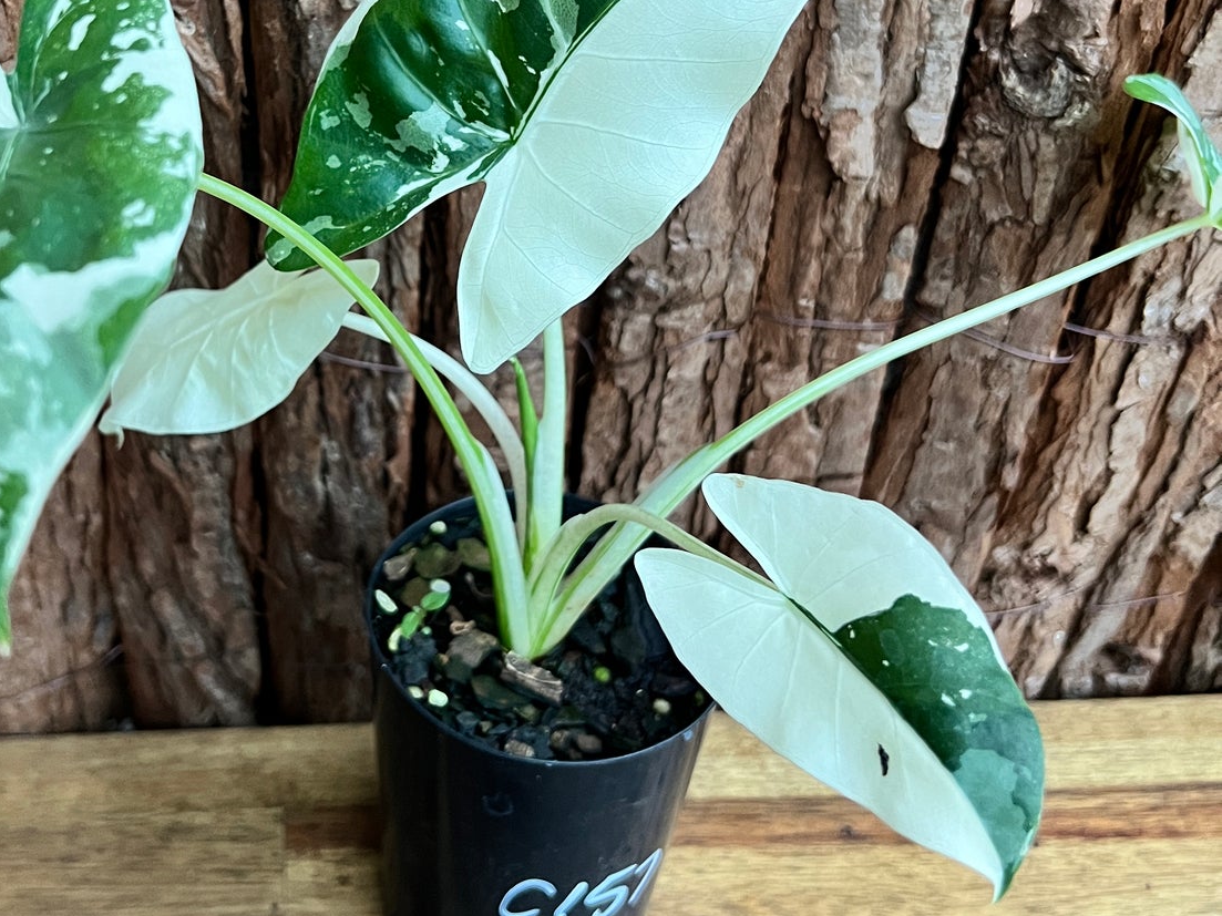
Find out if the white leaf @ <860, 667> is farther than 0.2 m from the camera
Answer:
yep
